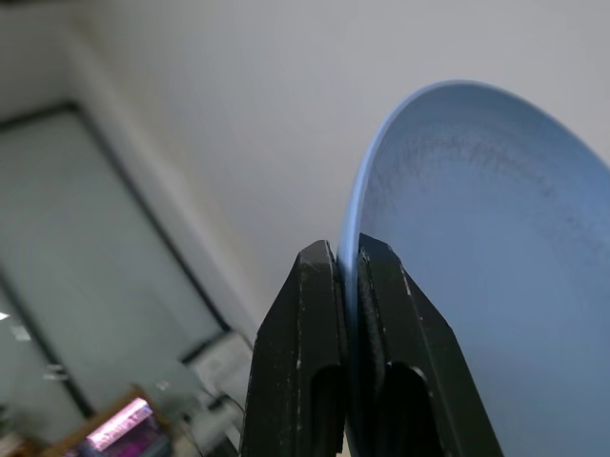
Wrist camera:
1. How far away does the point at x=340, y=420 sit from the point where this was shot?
62 mm
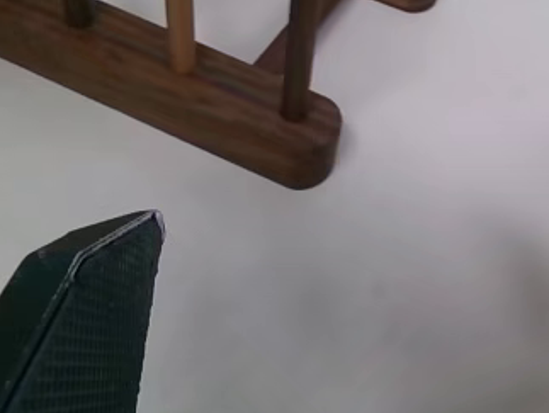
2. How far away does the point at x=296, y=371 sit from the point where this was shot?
163 mm
